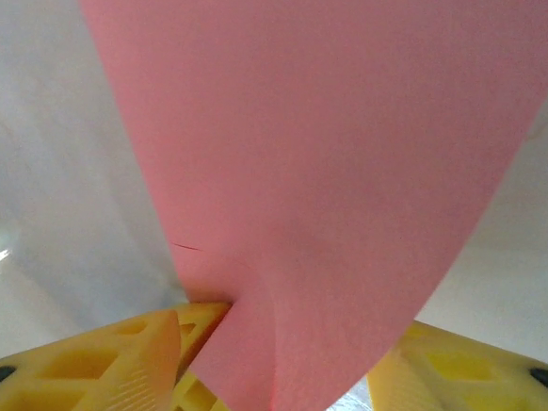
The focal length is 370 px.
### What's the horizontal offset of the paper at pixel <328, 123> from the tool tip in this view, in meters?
Right 0.013 m

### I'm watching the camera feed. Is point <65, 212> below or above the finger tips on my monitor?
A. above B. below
A.

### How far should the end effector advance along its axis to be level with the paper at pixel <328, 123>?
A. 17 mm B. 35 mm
A.

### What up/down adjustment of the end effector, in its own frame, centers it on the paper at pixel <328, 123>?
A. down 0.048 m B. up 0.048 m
B.

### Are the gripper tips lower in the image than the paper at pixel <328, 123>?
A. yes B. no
A.

